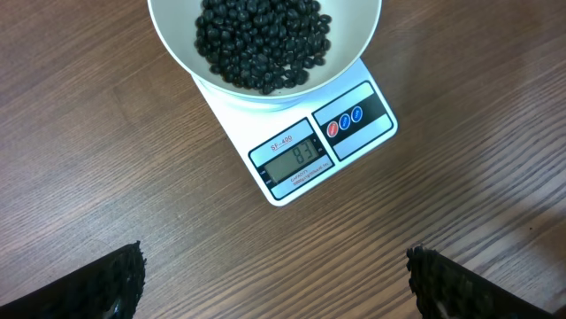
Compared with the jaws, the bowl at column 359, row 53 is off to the right.
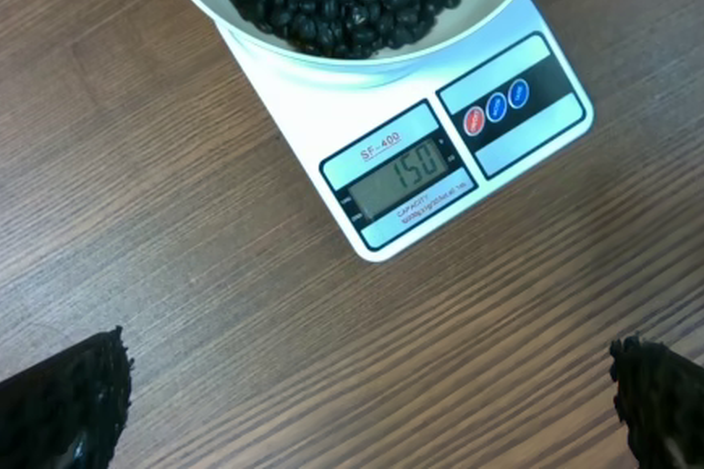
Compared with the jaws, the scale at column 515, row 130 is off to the right.
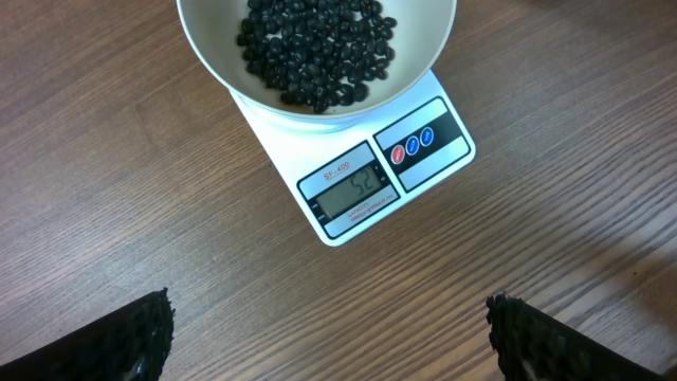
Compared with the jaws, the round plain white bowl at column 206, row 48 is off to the left.
